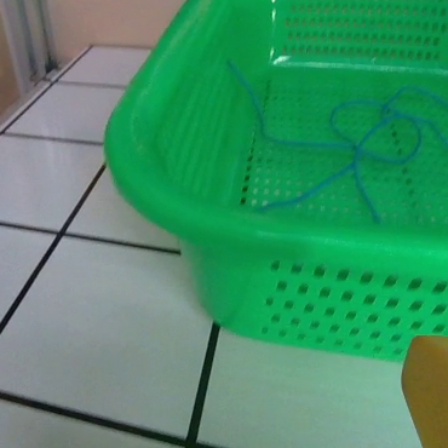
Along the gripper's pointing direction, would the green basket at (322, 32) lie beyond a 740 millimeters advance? no
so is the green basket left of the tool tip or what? no
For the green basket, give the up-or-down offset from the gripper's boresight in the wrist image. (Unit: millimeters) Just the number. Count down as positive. -5
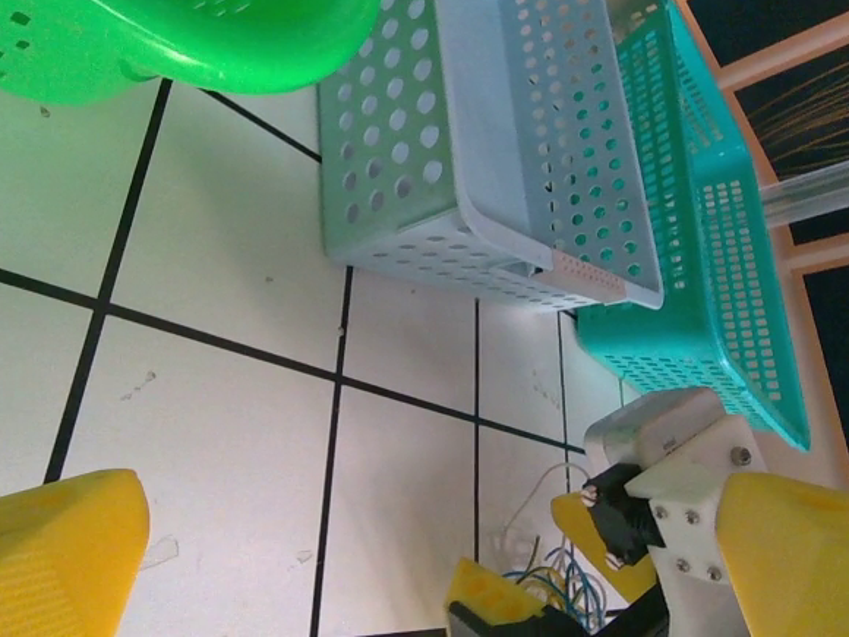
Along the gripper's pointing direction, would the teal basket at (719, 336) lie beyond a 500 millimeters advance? no
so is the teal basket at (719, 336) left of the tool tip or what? no
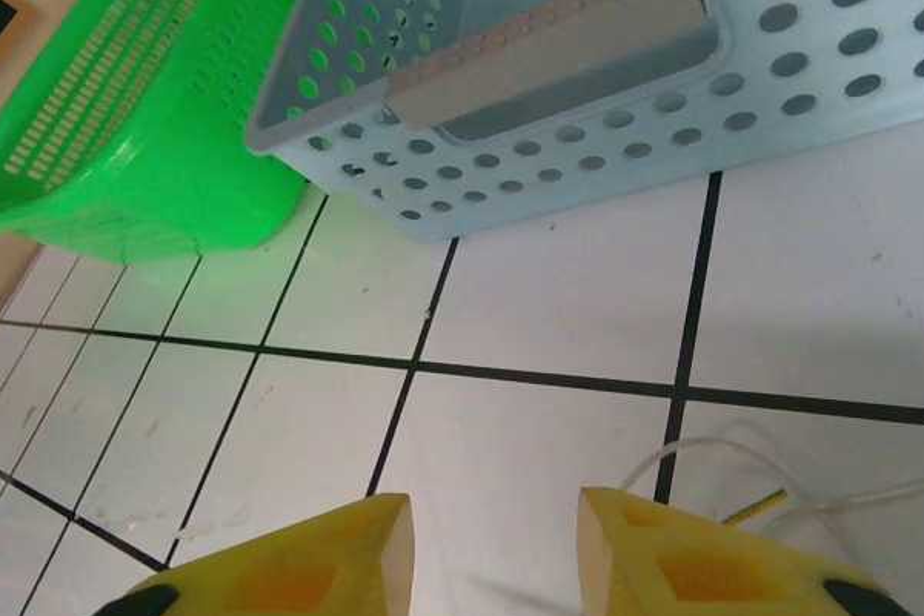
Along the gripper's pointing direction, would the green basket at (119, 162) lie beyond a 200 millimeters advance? no
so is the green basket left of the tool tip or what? yes
